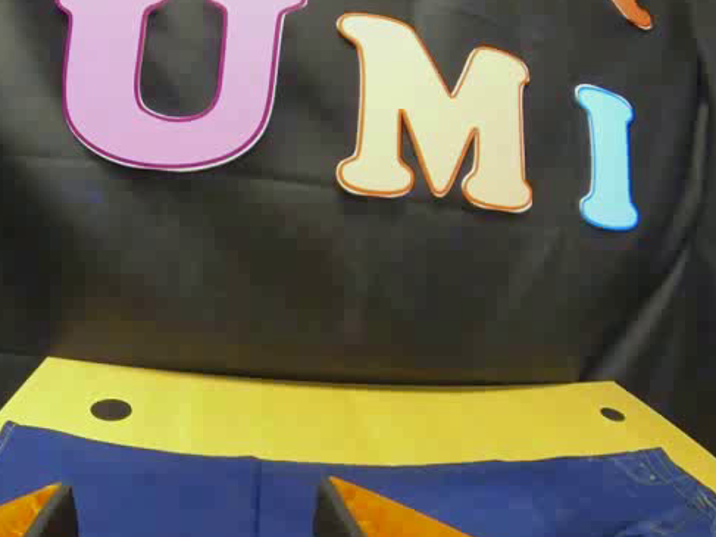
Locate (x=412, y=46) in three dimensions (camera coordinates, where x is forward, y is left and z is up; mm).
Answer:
(606, -102, 352)

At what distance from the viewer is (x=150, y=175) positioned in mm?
528

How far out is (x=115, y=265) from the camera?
0.537 metres

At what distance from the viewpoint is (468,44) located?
63.7 cm

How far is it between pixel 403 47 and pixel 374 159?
0.195m

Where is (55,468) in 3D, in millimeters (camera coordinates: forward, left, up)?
(325, 262, -211)

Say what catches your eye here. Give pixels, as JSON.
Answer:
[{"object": "jeans", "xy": [218, 521]}, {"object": "yellow table", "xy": [350, 418]}]

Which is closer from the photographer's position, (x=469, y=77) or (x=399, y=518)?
(x=399, y=518)

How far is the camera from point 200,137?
0.533m

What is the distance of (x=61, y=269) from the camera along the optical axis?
514 millimetres

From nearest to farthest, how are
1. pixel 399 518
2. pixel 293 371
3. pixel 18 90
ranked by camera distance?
1. pixel 399 518
2. pixel 18 90
3. pixel 293 371

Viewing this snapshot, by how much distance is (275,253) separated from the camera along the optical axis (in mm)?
598

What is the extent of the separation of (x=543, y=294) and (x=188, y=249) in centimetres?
56.3

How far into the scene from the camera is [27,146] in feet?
1.530

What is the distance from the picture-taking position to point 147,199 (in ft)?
1.746

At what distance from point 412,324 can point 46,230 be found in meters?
0.526

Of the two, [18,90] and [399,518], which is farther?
[18,90]

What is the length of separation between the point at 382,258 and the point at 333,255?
0.234 ft
